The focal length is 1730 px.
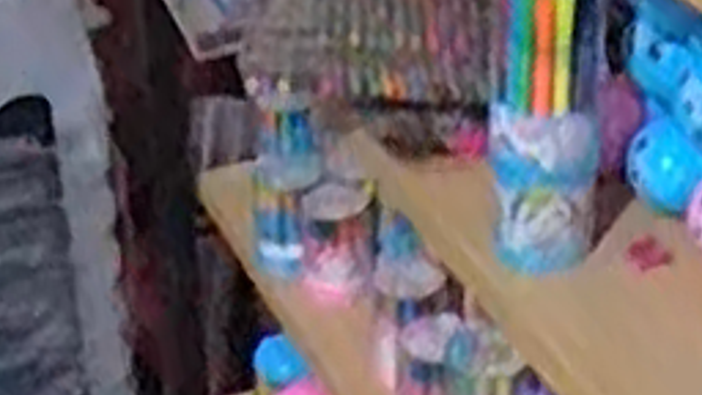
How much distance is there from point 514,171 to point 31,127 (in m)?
0.56

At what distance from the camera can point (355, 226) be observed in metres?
1.25

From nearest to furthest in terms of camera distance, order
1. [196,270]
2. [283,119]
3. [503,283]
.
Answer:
[503,283], [283,119], [196,270]

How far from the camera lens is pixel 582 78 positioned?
0.86 m

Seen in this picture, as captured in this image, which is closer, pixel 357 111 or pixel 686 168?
pixel 686 168

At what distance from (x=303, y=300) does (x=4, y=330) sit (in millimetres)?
272

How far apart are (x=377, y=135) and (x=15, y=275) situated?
491 millimetres

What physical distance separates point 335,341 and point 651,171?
0.42 m

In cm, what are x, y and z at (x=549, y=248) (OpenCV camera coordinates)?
(10.2, 2.6, 89.3)

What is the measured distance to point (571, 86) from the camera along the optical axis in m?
0.86

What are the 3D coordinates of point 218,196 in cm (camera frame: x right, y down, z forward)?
(-11.0, -0.1, 141.9)

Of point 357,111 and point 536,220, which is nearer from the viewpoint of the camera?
point 536,220

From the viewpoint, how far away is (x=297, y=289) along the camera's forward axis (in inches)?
51.22

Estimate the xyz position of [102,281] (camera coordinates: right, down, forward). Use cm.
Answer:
(-20.2, 6.8, 139.8)

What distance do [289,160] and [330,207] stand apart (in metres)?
0.06

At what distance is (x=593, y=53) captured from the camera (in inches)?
34.03

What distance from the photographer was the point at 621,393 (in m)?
0.96

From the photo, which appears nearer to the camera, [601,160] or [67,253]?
[601,160]

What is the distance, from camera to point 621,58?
35.21 inches

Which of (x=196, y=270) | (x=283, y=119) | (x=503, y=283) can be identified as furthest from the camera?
(x=196, y=270)

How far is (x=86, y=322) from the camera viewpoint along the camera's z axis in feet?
4.67

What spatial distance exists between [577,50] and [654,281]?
0.463 ft

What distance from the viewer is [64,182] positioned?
1.34 meters
